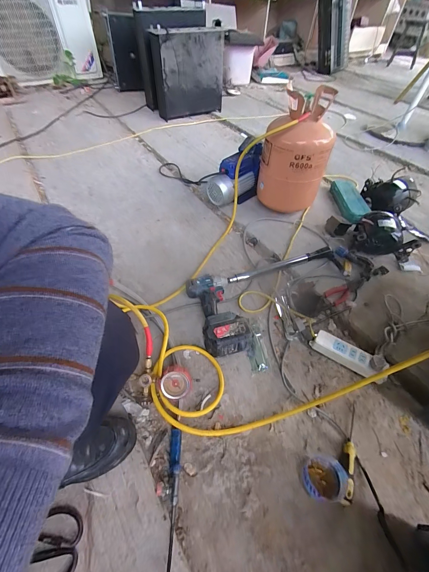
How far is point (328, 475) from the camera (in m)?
0.480
